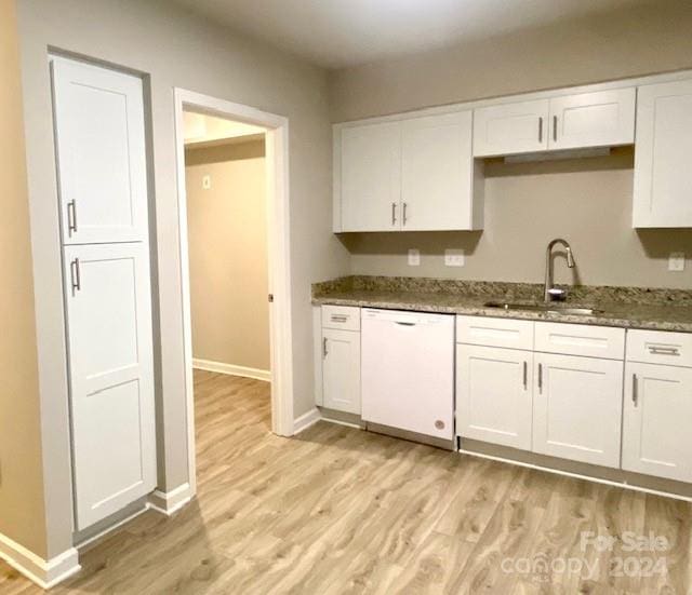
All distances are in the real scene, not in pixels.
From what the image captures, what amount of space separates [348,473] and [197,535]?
920 millimetres

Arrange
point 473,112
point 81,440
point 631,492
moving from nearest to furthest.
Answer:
1. point 81,440
2. point 631,492
3. point 473,112

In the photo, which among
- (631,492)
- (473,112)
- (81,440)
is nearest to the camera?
(81,440)

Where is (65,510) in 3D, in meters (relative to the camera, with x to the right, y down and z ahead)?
(-1.14, 0.86, 2.17)

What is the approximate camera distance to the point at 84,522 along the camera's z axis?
7.54ft

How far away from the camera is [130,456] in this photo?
2473mm

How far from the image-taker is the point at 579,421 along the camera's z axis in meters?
2.86

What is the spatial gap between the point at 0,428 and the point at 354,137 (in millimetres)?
2693

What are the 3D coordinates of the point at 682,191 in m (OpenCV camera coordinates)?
(1.73, -0.54, 2.74)

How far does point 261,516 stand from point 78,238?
5.02 feet

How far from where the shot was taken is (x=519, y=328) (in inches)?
117

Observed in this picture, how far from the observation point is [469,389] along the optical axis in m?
3.17

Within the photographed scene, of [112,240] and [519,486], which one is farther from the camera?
[519,486]

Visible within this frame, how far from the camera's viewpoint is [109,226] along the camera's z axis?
230 cm

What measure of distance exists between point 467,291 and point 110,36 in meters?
2.56

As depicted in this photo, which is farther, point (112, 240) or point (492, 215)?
point (492, 215)

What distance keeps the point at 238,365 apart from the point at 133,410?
2.57m

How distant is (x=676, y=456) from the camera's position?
2.63 m

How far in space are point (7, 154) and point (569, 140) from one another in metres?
2.73

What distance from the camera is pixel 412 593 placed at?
2043mm

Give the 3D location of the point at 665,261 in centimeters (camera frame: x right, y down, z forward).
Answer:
(183, -20, 307)

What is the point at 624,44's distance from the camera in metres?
2.83

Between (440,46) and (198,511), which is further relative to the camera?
(440,46)
